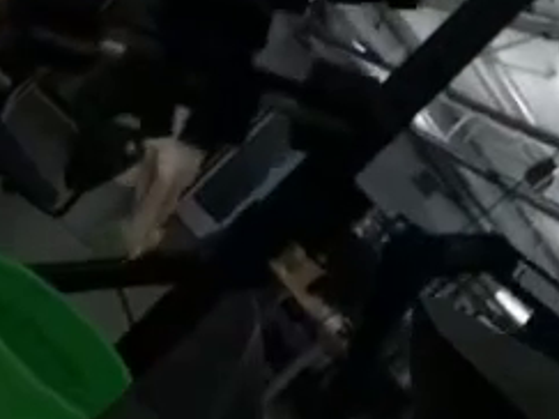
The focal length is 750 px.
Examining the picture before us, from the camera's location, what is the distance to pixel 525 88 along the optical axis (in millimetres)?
4817

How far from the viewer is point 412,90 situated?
0.643 metres

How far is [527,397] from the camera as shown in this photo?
74 millimetres

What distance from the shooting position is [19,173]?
2530 mm

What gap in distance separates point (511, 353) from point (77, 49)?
13.03 inches

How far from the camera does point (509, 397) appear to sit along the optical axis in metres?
0.074

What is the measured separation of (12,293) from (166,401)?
0.524 meters

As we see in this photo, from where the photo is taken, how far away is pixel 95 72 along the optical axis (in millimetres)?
382

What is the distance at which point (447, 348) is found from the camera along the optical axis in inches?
3.53

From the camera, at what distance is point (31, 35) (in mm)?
372

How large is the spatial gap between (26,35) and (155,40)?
0.216ft

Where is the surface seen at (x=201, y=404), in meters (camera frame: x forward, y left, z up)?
(0.072, 0.008, -0.019)

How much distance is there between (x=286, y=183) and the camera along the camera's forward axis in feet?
2.127

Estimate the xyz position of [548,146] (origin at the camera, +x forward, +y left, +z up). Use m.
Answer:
(4.853, -1.750, 0.413)

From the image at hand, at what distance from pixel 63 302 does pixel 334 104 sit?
0.303 m

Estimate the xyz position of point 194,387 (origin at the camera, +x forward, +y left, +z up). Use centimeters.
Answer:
(7.5, 0.9, -1.8)
